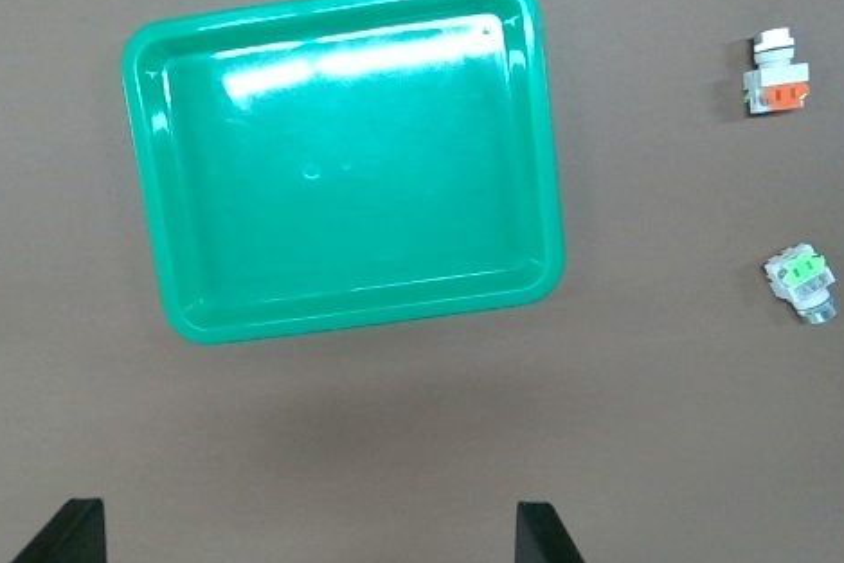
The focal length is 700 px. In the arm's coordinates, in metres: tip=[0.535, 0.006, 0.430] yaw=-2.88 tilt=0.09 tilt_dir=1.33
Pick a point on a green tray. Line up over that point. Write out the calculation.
Green tray: at (342, 157)
Going straight down, the gripper lands at: (365, 244)
Offset right in the picture: about -0.019 m
Offset up in the picture: about 0.073 m
Picture right, in the arm's axes = (cos(yaw), sin(yaw)) = (cos(-2.88), sin(-2.88)) = (-0.966, -0.259)
Picture up, in the arm's axes = (-sin(yaw), cos(yaw)) = (0.259, -0.966)
Move = offset right * picture right + offset up * picture up = -0.019 * (-0.966, -0.259) + 0.073 * (0.259, -0.966) = (0.037, -0.066) m
Target = tip + move = (0.535, 0.006) + (0.037, -0.066) = (0.572, -0.060) m
Distance to move = sqrt(0.037^2 + (-0.066)^2) = 0.076 m
Lined up before moving (within 0.02 m)? 0.076 >= 0.02, so no
